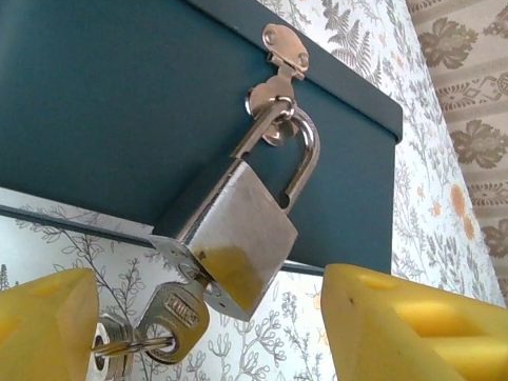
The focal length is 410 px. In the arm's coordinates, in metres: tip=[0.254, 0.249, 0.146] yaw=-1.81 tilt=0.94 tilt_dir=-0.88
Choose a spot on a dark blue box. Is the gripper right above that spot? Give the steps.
Dark blue box: pixel (108, 77)
Spot straight below the gripper: (29, 266)
Error right in the image ~ -0.024 m, after correcting for the viewing angle (in raw pixels, the point is right of the landing spot)
Error up in the image ~ 0.048 m
Image right, in the arm's axes = (cos(yaw), sin(yaw)) = (cos(-1.81), sin(-1.81)) = (-0.237, -0.972)
Image up, in the arm's axes = (-sin(yaw), cos(yaw)) = (0.972, -0.237)
Move = error right * image right + error up * image up = -0.024 * (-0.237, -0.972) + 0.048 * (0.972, -0.237) = (0.052, 0.012) m
Target = tip + move = (0.254, 0.249) + (0.052, 0.012) = (0.306, 0.261) m
Length of the move = sqrt(0.052**2 + 0.012**2) = 0.053 m
Lined up (within 0.02 m)? 0.053 >= 0.02, so no
